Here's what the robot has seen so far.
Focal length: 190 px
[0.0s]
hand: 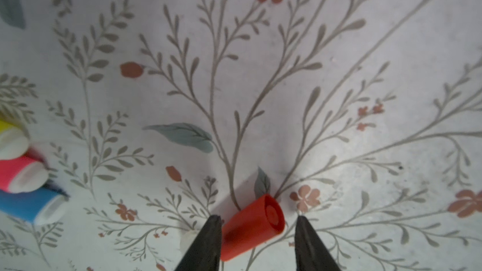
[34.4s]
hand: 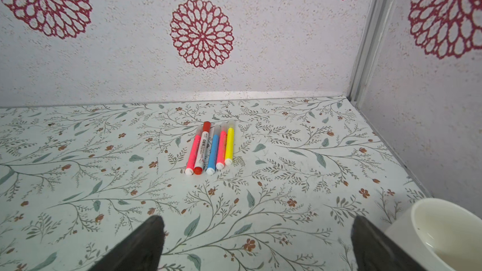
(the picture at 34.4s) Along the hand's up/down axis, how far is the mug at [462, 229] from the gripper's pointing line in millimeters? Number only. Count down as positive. 113
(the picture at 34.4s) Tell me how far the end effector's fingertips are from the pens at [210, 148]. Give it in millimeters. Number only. 345
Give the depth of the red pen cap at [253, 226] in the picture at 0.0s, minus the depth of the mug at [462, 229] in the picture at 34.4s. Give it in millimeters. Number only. -123
